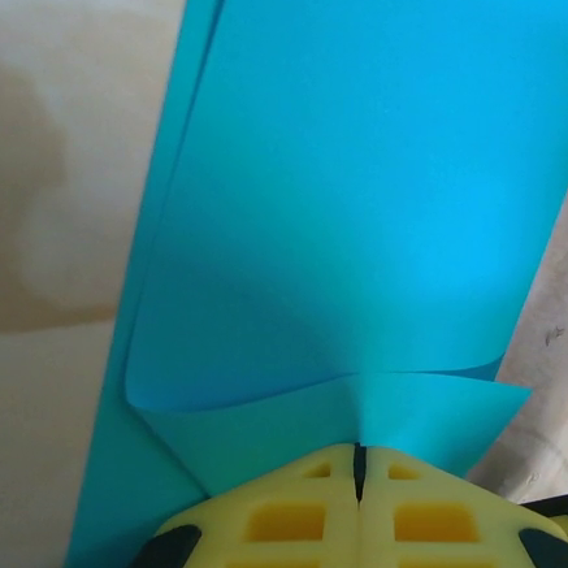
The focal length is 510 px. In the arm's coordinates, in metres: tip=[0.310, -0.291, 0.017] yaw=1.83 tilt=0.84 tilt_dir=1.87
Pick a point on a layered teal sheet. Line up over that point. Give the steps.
Layered teal sheet: pixel (371, 138)
Spot straight below the gripper: (346, 464)
Gap right in the image ≈ 0.004 m
Gap up in the image ≈ 0.059 m
Image right, in the arm's axes = (cos(yaw), sin(yaw)) = (cos(1.83), sin(1.83)) = (-0.256, 0.967)
Image up, in the arm's axes = (-sin(yaw), cos(yaw)) = (-0.967, -0.256)
Move = gap right × image right + gap up × image up = 0.004 × (-0.256, 0.967) + 0.059 × (-0.967, -0.256) = (-0.058, -0.011) m
New position = tip + move = (0.310, -0.291) + (-0.058, -0.011) = (0.252, -0.302) m
Length of the move = √((-0.058)² + (-0.011)²) = 0.059 m
Lined up to begin with (within 0.02 m)? 0.059 ≥ 0.02, so no
